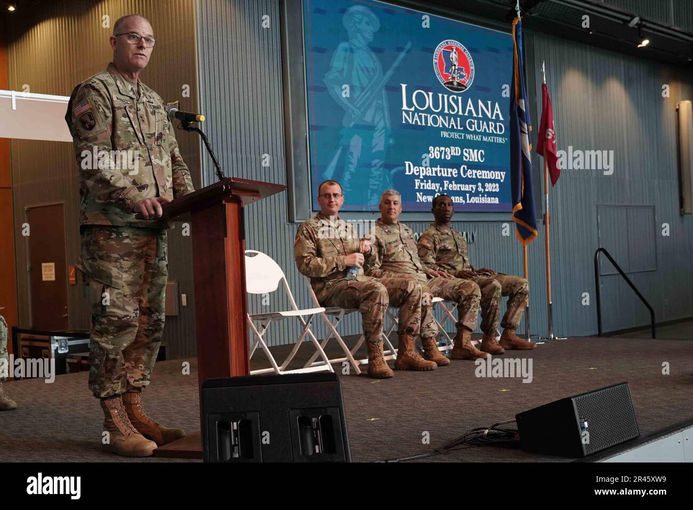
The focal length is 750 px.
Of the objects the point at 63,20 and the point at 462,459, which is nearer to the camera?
the point at 462,459

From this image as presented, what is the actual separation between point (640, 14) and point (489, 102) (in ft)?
9.45

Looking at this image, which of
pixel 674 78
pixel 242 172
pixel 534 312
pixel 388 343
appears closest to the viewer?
pixel 388 343

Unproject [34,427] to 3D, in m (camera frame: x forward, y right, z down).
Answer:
(3.74, -1.57, 0.86)

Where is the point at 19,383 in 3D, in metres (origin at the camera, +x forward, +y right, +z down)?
(5.40, -2.36, 0.93)

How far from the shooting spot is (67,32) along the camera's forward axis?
8.41 metres

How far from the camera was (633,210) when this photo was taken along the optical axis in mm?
12117

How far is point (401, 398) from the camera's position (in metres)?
4.19

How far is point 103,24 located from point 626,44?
7.91 meters

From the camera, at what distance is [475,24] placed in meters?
9.40

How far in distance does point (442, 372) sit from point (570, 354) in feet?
4.58

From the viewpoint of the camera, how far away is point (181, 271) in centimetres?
710

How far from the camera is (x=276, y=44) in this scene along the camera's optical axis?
7.44 m

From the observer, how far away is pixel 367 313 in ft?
16.6

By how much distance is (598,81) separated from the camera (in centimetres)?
1159

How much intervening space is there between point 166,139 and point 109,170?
1.19ft

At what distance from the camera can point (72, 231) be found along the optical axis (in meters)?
8.42

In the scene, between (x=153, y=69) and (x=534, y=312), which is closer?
(x=153, y=69)

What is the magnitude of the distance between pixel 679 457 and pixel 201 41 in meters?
5.46

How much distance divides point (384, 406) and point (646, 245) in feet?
31.5

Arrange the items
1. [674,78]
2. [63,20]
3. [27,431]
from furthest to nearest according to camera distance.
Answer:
[674,78] > [63,20] > [27,431]

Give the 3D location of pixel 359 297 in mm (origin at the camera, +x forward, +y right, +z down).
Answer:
(5090, 89, 289)

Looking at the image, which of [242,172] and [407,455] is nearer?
[407,455]
